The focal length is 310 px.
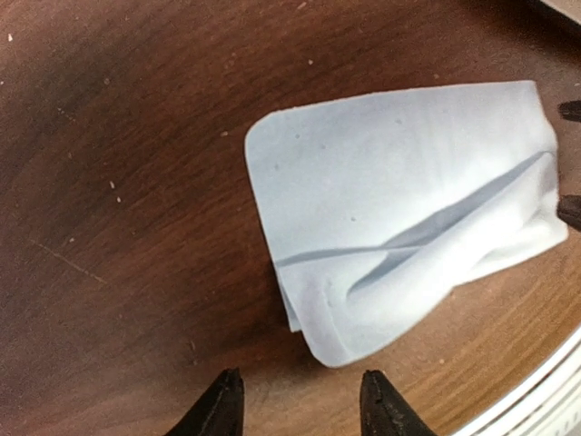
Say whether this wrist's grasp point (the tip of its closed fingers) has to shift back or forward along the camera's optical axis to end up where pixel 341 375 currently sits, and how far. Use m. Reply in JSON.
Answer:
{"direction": "forward", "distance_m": 0.021}

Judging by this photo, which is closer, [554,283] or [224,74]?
[224,74]

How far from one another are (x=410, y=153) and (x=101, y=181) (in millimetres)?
110

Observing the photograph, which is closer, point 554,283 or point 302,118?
point 302,118

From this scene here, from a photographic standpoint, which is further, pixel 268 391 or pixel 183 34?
pixel 268 391

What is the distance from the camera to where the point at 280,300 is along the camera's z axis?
0.346ft

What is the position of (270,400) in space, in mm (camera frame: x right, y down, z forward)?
(-11, 72, 113)

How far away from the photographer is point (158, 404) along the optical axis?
0.360 ft

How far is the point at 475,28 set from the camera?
93 mm

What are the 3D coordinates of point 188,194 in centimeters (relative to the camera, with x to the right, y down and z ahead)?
(-3.6, -1.1, 9.6)

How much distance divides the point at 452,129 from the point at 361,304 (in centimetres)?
7.2

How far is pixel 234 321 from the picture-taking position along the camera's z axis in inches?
4.15

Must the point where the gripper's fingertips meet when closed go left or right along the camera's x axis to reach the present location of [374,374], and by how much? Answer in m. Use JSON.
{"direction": "right", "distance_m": 0.023}

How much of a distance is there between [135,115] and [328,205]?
2.87 inches

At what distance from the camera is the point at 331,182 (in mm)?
99

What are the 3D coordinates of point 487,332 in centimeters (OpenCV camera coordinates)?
(8.8, 4.9, 11.8)

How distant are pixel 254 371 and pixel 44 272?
96 mm

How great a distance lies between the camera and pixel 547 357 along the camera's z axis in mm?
129

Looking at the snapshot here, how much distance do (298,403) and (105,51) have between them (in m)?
0.158

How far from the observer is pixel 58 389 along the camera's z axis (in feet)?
0.344

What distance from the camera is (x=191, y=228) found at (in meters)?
0.098

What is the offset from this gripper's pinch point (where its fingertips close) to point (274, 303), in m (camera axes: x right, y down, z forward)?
(-0.009, -0.026, 0.012)

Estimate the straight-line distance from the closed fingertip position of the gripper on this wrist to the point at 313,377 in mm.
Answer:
22

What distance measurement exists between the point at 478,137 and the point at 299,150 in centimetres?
7.1

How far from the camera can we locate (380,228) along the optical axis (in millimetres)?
104
